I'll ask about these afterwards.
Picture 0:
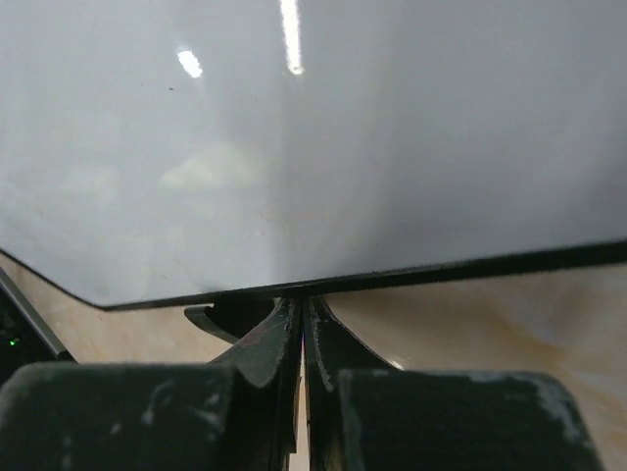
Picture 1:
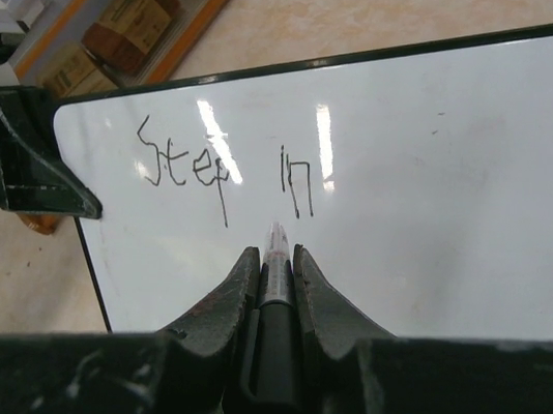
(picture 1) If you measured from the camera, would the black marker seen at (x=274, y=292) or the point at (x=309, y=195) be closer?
the black marker seen at (x=274, y=292)

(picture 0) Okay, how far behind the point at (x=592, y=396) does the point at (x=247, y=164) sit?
5.0 cm

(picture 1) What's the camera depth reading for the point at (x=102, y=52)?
63.8 cm

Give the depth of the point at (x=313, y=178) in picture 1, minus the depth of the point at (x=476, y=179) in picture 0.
16.2 cm

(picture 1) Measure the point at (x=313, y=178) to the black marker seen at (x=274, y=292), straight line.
16.4 cm

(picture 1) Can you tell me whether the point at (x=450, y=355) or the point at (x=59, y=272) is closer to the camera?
the point at (x=450, y=355)

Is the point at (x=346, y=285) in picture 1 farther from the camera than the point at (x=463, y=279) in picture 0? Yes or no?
yes

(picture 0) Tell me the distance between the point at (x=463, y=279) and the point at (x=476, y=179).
3.1 cm

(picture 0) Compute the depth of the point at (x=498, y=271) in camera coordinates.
10.8 cm

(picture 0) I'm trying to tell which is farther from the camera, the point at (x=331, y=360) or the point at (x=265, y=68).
the point at (x=265, y=68)

